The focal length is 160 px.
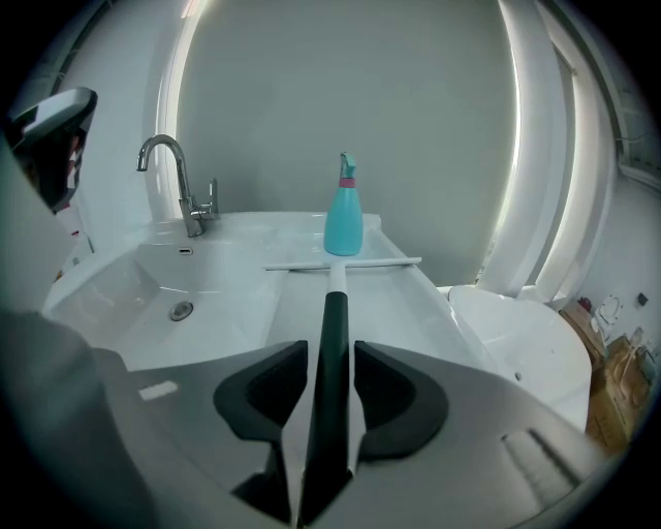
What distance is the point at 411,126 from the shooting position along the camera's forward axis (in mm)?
389

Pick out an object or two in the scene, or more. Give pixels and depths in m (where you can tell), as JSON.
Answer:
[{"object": "squeegee", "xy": [334, 300]}, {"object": "teal spray bottle", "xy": [344, 222], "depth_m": 0.293}]

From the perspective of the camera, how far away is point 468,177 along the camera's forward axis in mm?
461

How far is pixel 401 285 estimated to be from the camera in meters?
0.223

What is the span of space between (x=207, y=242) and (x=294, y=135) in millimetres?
412

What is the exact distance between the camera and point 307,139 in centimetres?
41.7

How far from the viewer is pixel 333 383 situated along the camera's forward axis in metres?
0.085

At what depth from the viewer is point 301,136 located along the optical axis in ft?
1.351

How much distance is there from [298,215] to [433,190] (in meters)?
0.500

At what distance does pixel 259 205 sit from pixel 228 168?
17.7 centimetres

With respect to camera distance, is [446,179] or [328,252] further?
[446,179]

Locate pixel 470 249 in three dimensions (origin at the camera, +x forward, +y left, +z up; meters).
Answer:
(0.625, -0.682, 0.070)

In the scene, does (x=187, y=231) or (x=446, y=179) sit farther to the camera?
(x=446, y=179)

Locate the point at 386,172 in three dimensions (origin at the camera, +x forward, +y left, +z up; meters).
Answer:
(0.470, -0.184, 0.311)

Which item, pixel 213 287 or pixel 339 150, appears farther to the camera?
pixel 339 150

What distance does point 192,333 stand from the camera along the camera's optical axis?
0.886 ft

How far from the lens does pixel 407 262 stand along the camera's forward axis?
222 millimetres

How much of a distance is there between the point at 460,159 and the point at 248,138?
2.518ft
